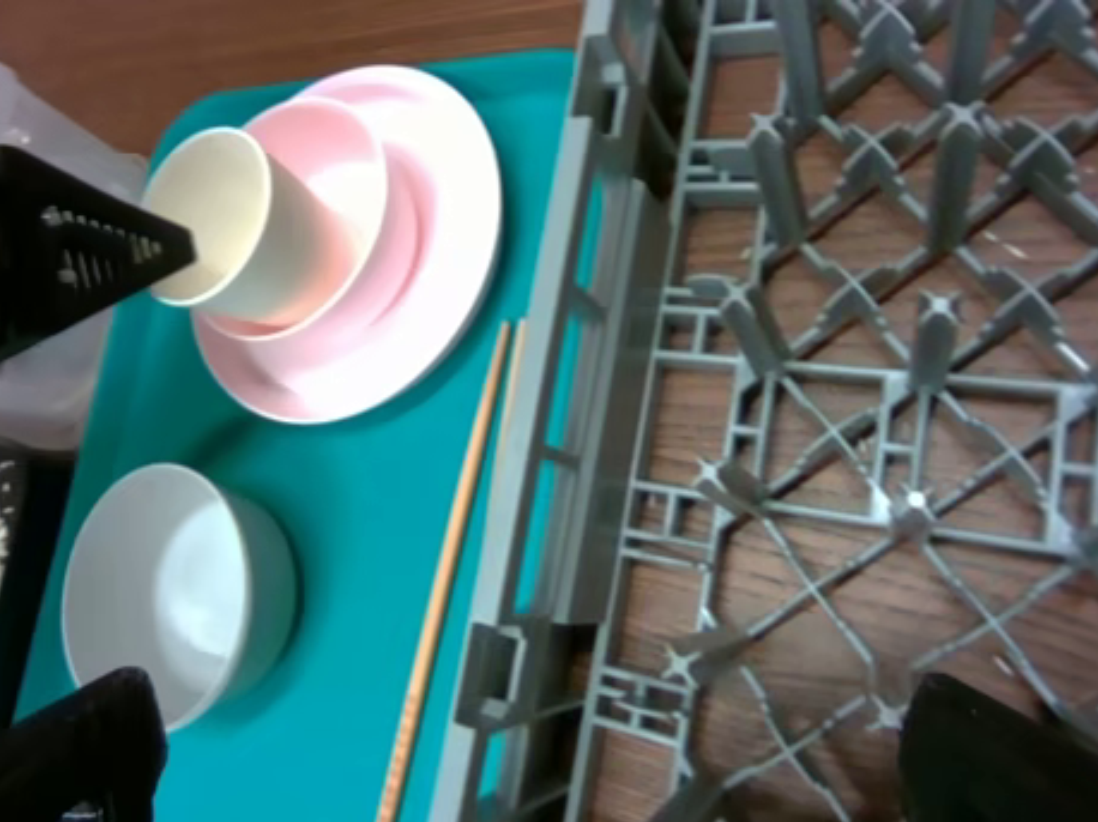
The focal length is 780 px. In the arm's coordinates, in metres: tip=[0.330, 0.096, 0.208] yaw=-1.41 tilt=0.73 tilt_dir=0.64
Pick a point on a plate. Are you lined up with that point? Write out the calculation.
Plate: pixel (420, 116)
Spot straight below the gripper: (736, 637)
Error right in the picture: about -0.140 m
Error up in the picture: about 0.237 m
Picture right, in the arm's axes = (cos(yaw), sin(yaw)) = (cos(-1.41), sin(-1.41)) = (0.160, -0.987)
Picture up, in the arm's axes = (-sin(yaw), cos(yaw)) = (0.987, 0.160)
Move = error right * picture right + error up * picture up = -0.140 * (0.160, -0.987) + 0.237 * (0.987, 0.160) = (0.212, 0.176) m
New position = tip + move = (0.330, 0.096) + (0.212, 0.176) = (0.542, 0.272) m
Length of the move = sqrt(0.212^2 + 0.176^2) = 0.276 m
Lined up (within 0.02 m)? 0.276 >= 0.02, so no
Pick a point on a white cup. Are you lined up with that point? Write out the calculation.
White cup: pixel (276, 250)
Spot straight below the gripper: (736, 637)
Error right in the picture: about -0.167 m
Error up in the picture: about 0.147 m
Picture right, in the arm's axes = (cos(yaw), sin(yaw)) = (cos(-1.41), sin(-1.41)) = (0.160, -0.987)
Picture up, in the arm's axes = (-sin(yaw), cos(yaw)) = (0.987, 0.160)
Move = error right * picture right + error up * picture up = -0.167 * (0.160, -0.987) + 0.147 * (0.987, 0.160) = (0.118, 0.188) m
New position = tip + move = (0.330, 0.096) + (0.118, 0.188) = (0.448, 0.284) m
Length of the move = sqrt(0.118^2 + 0.188^2) = 0.222 m
Lined up (within 0.02 m)? 0.222 >= 0.02, so no
